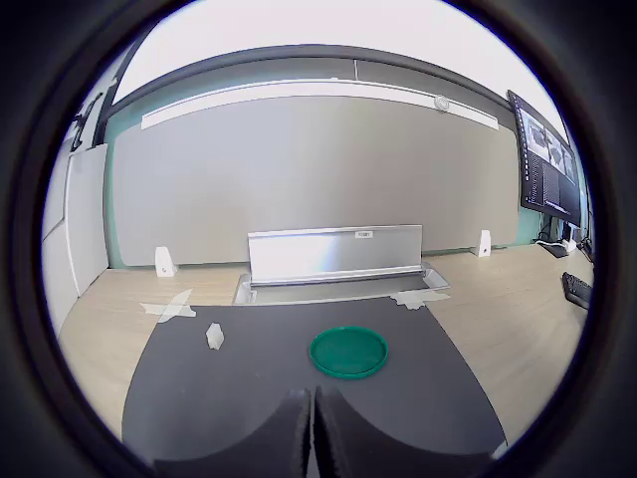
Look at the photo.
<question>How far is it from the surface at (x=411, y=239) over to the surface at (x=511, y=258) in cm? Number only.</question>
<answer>31.1</answer>
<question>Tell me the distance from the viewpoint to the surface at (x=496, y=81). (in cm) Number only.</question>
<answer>42.7</answer>
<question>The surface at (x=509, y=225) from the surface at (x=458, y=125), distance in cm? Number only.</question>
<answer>29.5</answer>
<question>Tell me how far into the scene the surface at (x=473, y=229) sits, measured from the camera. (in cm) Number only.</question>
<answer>54.3</answer>
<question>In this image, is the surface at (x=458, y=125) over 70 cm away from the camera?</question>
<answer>Nope.</answer>
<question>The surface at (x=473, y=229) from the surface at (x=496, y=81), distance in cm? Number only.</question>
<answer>48.3</answer>
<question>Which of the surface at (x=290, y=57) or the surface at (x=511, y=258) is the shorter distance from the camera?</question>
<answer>surface at (x=290, y=57)</answer>
